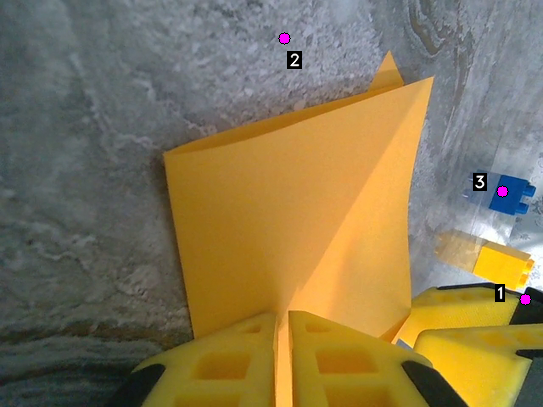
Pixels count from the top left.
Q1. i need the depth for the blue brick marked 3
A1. Roughly 28.5 cm from the viewpoint.

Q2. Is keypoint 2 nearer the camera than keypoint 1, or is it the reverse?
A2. Keypoint 2, it seems.

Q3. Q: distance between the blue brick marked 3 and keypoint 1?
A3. I'd say 14.3 cm.

